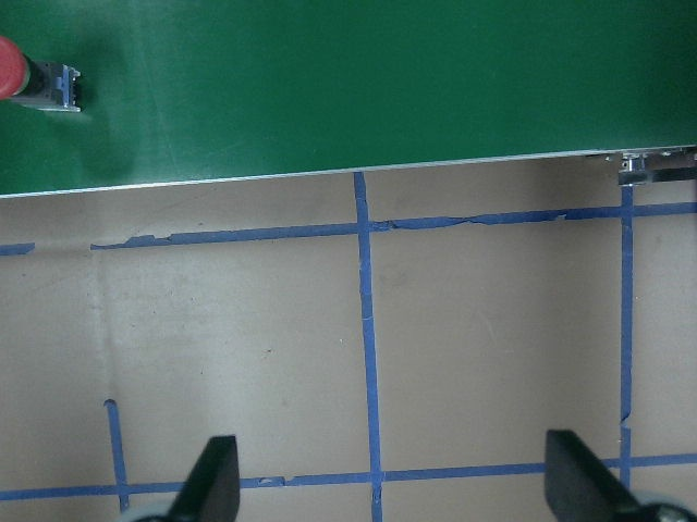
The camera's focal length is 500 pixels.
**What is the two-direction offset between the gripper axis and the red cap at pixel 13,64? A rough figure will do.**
218 mm to the left, then 164 mm up

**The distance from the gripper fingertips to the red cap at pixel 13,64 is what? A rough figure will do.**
317 mm

